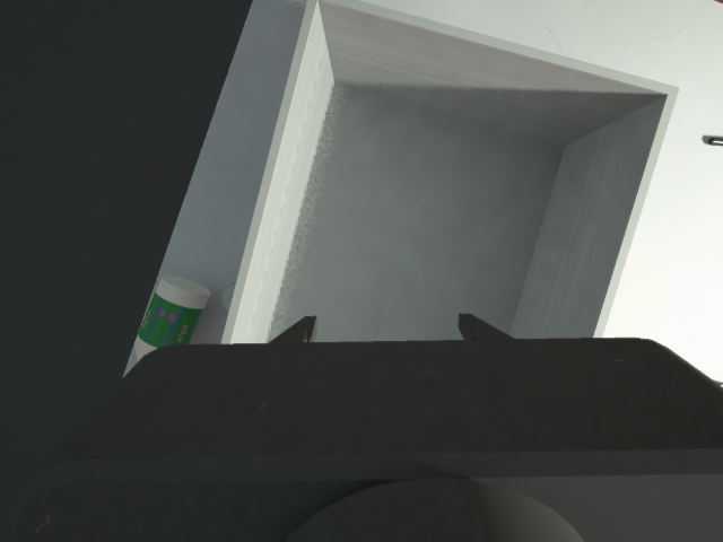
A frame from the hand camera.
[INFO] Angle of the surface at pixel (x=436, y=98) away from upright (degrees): 0
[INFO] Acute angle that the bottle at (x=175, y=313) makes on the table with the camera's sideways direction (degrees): 66
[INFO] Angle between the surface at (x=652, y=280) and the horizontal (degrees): 0
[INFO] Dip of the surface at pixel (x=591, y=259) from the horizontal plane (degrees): 90
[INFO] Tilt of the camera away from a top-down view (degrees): 3
